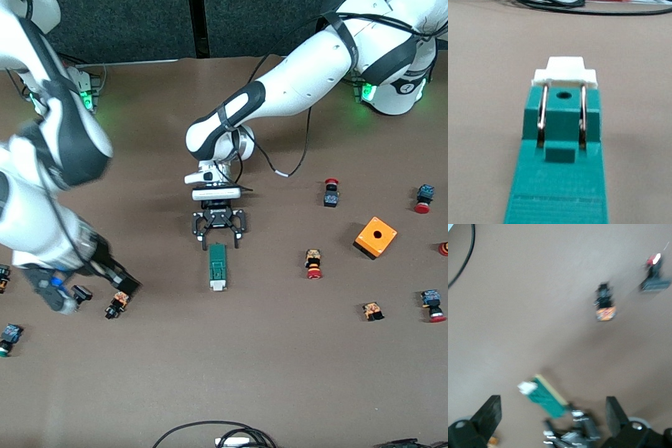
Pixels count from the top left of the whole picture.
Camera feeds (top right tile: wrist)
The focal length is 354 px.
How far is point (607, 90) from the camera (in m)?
0.310
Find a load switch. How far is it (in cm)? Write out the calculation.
Position in the image: (555, 192)
Opposite edges: (513, 177), (605, 177)
Size in the image = 605 − 513 = 92 px
Actual size ≈ 4.3 cm
Distance = focal length × actual size ÷ size in the image = 354 × 4.3 ÷ 92 = 16.5 cm
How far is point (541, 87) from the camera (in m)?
0.208
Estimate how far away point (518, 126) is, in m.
0.257
